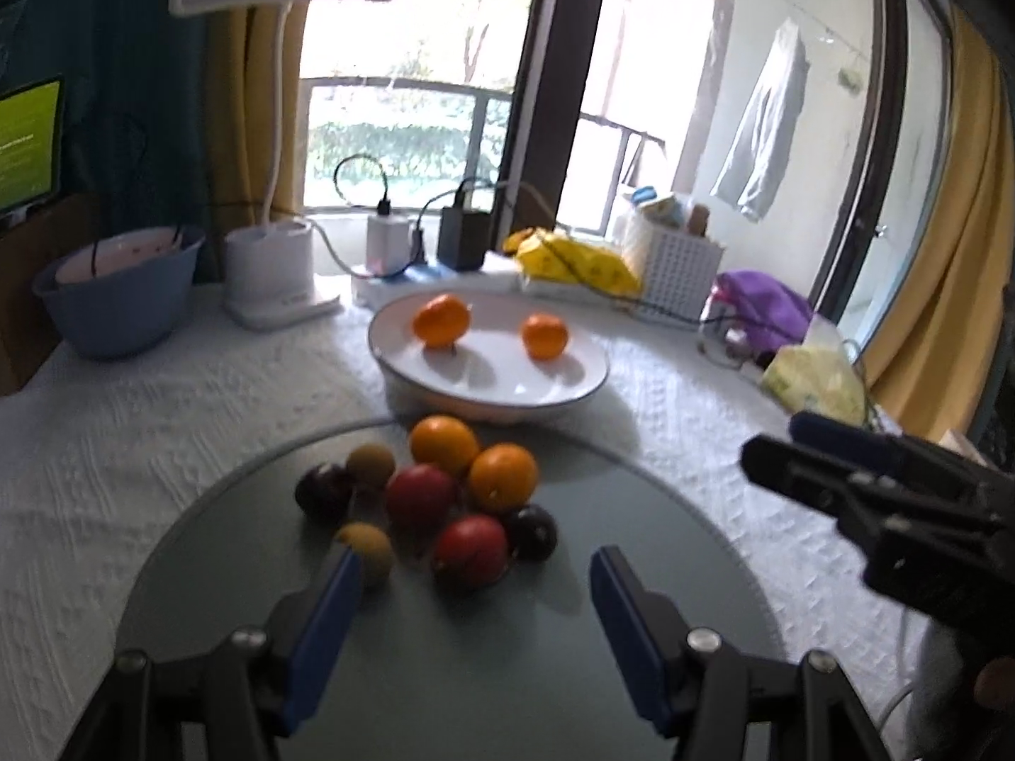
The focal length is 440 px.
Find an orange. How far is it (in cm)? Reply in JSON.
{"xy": [505, 472], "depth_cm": 19.8}
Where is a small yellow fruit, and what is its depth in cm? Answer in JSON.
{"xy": [363, 539], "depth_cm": 16.8}
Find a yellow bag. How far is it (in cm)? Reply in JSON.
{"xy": [548, 254], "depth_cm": 42.4}
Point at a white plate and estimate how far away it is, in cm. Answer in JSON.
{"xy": [485, 379], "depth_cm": 30.5}
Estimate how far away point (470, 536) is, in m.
0.173
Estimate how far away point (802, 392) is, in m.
0.333
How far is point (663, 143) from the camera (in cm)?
169.3
